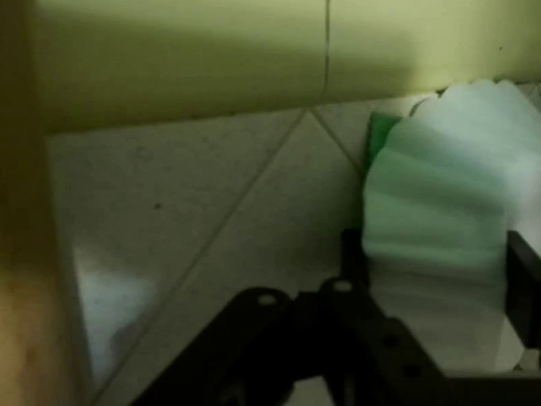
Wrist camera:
the cupcake liner at (441, 195) z-depth: 0.15 m.
the spot at pixel (26, 199) range from camera: 0.09 m.
the spot at pixel (275, 130) camera depth: 0.13 m.
the spot at pixel (26, 199) to the spot at pixel (173, 223) straight line: 0.04 m.
the spot at pixel (307, 50) depth (from camera): 0.13 m.
the spot at pixel (26, 186) camera depth: 0.09 m.
the spot at pixel (47, 287) observed depth: 0.10 m.
